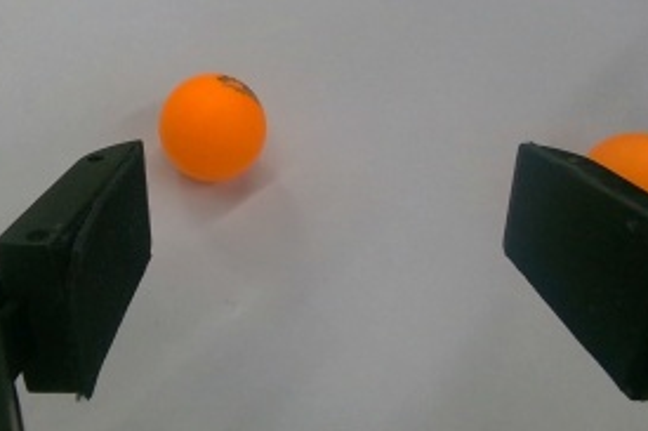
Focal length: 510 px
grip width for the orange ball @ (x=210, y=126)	3.8 cm
